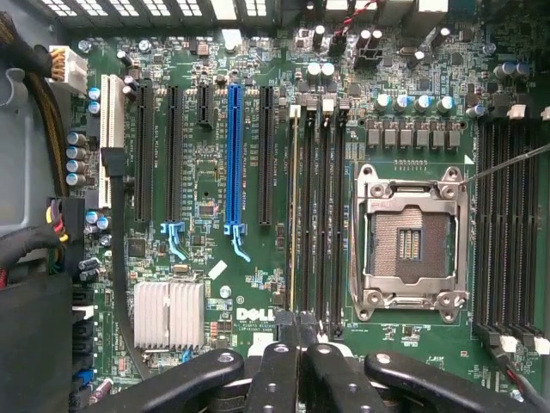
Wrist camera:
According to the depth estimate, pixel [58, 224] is 189 millimetres from the camera.
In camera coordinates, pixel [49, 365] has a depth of 189 millimetres.
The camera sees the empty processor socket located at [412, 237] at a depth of 223 millimetres.
